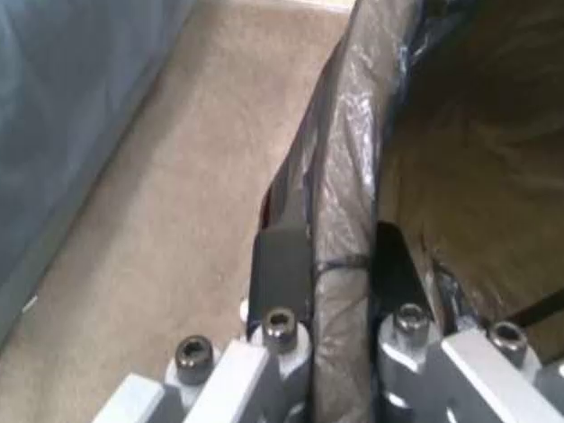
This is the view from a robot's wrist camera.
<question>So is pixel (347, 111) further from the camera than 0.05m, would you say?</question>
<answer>yes</answer>
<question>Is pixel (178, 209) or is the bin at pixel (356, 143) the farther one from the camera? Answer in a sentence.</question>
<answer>Pixel (178, 209) is further away.</answer>
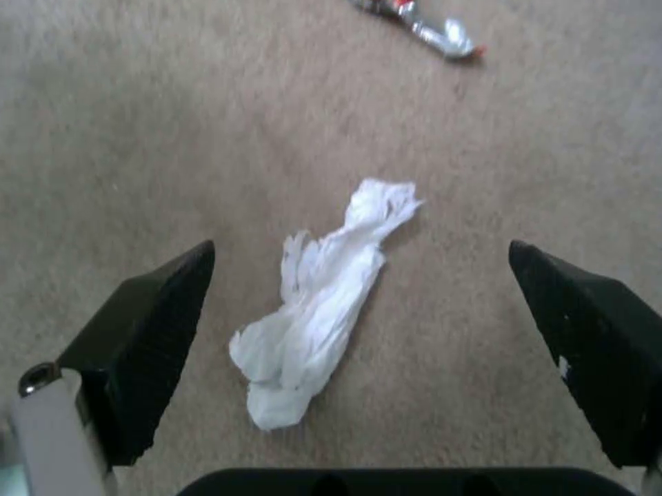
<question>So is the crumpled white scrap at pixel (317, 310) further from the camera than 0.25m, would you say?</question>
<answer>no</answer>
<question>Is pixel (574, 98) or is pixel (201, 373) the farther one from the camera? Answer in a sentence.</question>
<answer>Pixel (574, 98) is further away.</answer>
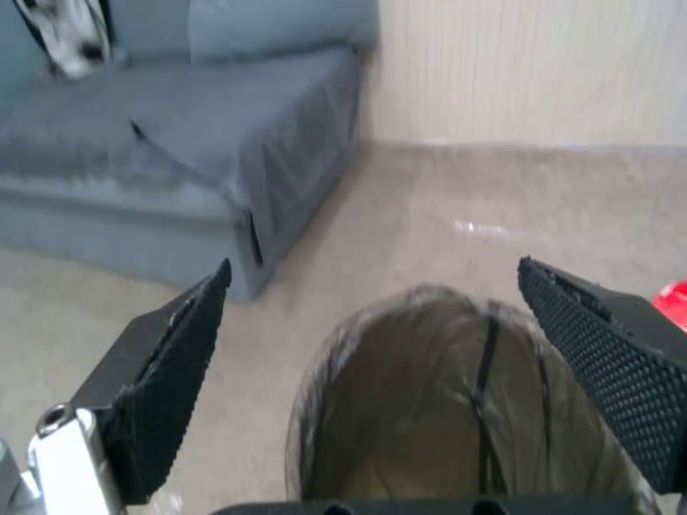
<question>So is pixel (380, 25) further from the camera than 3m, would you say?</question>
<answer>no</answer>
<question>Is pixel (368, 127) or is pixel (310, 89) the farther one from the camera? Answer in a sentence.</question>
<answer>Pixel (368, 127) is further away.</answer>
